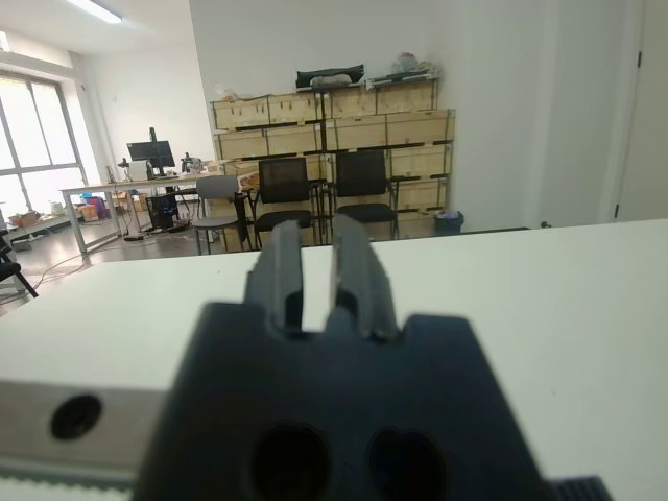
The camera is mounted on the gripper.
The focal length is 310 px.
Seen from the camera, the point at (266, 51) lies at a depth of 281.3 cm.
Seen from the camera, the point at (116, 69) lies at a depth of 457.3 cm.
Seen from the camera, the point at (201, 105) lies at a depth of 444.0 cm.
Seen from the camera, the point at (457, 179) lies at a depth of 272.9 cm.
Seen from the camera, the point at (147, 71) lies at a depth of 446.6 cm.
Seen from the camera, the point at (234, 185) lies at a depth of 228.4 cm.
